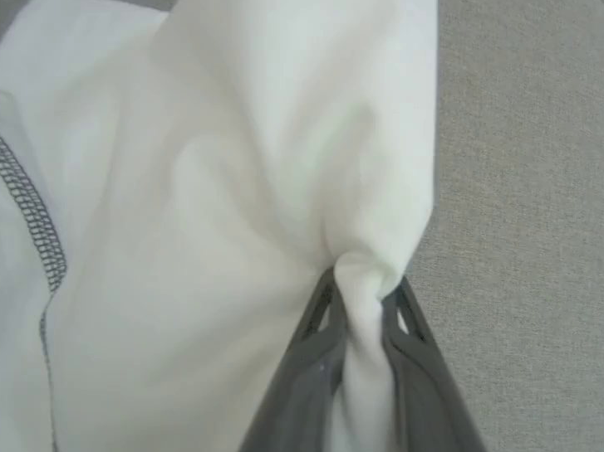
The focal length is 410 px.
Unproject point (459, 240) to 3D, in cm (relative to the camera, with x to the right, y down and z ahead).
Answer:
(8.3, 0.8, 20.8)

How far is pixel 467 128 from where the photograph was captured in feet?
0.73

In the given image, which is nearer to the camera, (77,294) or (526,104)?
(77,294)

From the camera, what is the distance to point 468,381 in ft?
0.64

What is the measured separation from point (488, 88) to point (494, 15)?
55 millimetres

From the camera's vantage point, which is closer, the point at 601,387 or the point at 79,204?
the point at 79,204

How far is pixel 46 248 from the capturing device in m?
0.16

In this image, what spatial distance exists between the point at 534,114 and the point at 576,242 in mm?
82

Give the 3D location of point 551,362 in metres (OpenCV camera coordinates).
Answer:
(0.138, 0.076, 0.210)

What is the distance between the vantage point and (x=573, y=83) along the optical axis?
0.837 feet

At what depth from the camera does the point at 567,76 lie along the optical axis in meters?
0.26

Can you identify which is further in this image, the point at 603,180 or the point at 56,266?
the point at 603,180

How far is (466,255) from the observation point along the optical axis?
0.21 metres

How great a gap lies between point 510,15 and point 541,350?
0.685 ft

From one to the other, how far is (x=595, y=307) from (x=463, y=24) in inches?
7.39

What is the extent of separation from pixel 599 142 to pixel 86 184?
292mm

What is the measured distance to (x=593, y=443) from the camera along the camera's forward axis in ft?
0.68

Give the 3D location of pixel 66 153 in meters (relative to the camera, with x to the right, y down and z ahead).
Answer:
(-0.085, -0.026, 0.158)

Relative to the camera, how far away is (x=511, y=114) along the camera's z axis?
233 millimetres

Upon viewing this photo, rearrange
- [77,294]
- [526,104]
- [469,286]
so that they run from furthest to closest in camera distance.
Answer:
[526,104], [469,286], [77,294]

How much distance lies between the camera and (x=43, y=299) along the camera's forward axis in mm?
155

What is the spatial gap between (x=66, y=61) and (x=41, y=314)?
96 millimetres

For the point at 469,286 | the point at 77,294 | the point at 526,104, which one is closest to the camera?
the point at 77,294
